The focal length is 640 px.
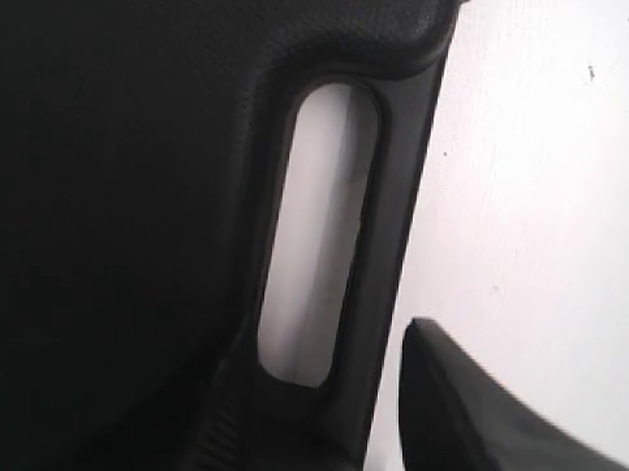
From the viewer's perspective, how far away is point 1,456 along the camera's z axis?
0.177 m

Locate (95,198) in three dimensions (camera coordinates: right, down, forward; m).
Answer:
(-0.056, -0.010, 0.165)

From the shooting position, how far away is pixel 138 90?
0.160 metres

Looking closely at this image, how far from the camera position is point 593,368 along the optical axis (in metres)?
0.217

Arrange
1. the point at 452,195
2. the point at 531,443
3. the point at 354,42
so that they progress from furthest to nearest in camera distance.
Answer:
the point at 452,195 → the point at 354,42 → the point at 531,443

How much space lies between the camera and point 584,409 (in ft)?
0.720

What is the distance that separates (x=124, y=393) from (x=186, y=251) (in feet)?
0.138

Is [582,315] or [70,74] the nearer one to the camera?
[70,74]

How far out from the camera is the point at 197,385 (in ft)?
0.293

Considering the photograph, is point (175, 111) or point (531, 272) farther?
point (531, 272)

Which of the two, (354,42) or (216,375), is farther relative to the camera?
(354,42)

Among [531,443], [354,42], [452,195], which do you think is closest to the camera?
[531,443]

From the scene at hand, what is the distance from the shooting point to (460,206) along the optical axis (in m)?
0.212

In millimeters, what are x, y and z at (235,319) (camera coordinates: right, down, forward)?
(-21, 22, 172)

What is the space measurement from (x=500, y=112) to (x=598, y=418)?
0.109 meters

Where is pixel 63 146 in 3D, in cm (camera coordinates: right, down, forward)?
(-6.4, -2.3, 16.4)

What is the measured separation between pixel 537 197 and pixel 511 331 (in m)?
0.046

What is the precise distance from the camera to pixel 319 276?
0.706ft

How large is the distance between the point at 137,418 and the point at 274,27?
10.6 centimetres

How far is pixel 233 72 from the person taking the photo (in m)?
0.158

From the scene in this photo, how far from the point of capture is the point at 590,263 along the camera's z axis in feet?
0.697

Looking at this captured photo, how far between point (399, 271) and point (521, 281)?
5.6cm

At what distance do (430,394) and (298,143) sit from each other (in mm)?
130
